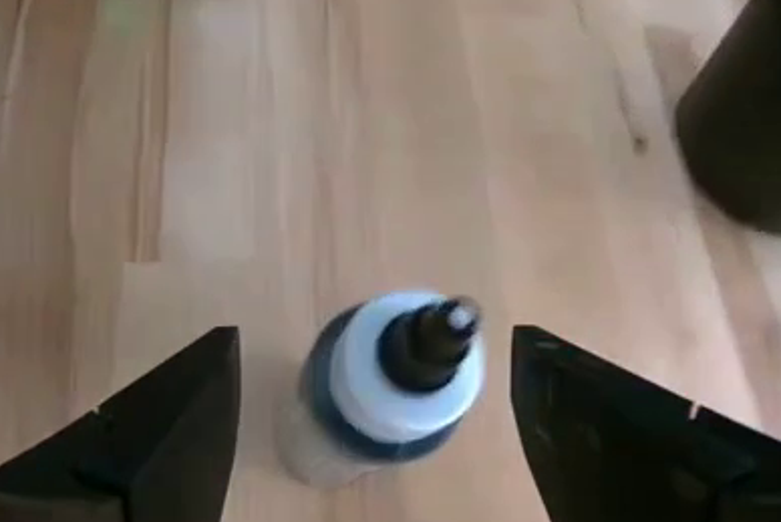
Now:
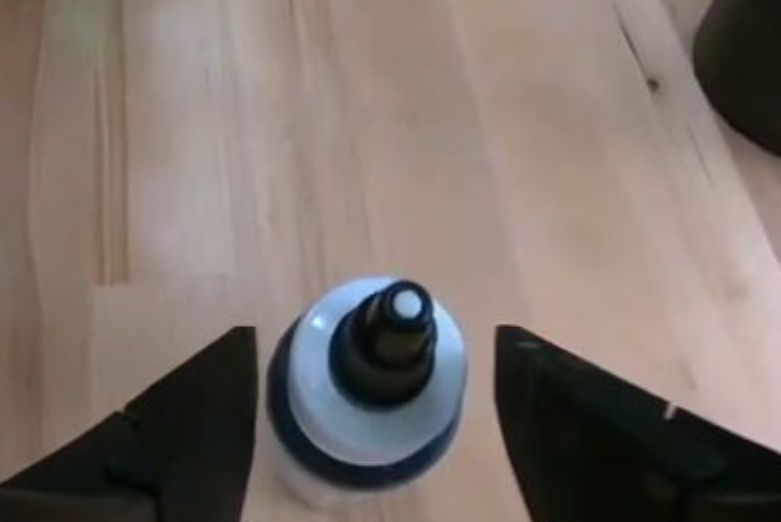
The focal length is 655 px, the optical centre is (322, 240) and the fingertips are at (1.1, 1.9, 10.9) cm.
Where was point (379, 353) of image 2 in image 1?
[426, 351]
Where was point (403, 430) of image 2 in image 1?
[427, 414]
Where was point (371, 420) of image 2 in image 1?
[402, 404]
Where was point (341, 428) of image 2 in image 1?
[377, 407]
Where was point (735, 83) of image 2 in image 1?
[710, 151]
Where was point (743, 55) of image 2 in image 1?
[720, 127]
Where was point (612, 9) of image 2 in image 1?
[610, 69]
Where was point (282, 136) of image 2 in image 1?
[307, 143]
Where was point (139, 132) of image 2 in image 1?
[178, 123]
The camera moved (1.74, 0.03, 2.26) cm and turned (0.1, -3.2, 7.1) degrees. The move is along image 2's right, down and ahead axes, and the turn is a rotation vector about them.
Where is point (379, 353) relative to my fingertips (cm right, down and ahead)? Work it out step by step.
In image 1: (426, 351)
Lens distortion: small
With the camera's turn undone = (426, 351) rotated by (-0.1, 3.2, -7.1) degrees = (477, 337)
Parallax in x = 477 − 379 = 98 px
Pixels from centre = 477 − 322 = 155 px
Depth = (focal length × move right − pixels from centre × move ahead) ÷ parallax = (655 × 1.74 − 155 × 2.26) ÷ 98 = (1139.7 − 350.3) ÷ 98 = 789.4 ÷ 98 = 8.1 cm
Right of the camera = (x − centre x) × depth ÷ focal length = (379 − 322) × 8.1 ÷ 655 = 0.7 cm
Down from the camera = (y − centre y) × depth ÷ focal length = (353 − 240) × 8.1 ÷ 655 = 1.4 cm
Offset = (right, down, depth) − fingertips = (0.7, 1.4, 8.1) − (1.1, 1.9, 10.9) = (-0.4, -0.5, -2.8) cm
Between the fingers? maybe
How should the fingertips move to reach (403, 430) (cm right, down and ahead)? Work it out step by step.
In image 1: (427, 414)
Lens distortion: small
With the camera's turn undone = (427, 414) rotated by (-0.1, 3.2, -7.1) degrees = (486, 400)
Parallax in x = 486 − 403 = 83 px
Pixels from centre = 486 − 322 = 164 px
Depth = (focal length × move right − pixels from centre × move ahead) ÷ parallax = (655 × 1.74 − 164 × 2.26) ÷ 83 = (1139.7 − 370.64) ÷ 83 = 769.06 ÷ 83 = 9.3 cm
Right of the camera = (x − centre x) × depth ÷ focal length = (403 − 322) × 9.3 ÷ 655 = 1.2 cm
Down from the camera = (y − centre y) × depth ÷ focal length = (430 − 240) × 9.3 ÷ 655 = 2.7 cm
Offset = (right, down, depth) − fingertips = (1.2, 2.7, 9.3) − (1.1, 1.9, 10.9) = (0.1, 0.8, -1.6) cm
Between the fingers? yes
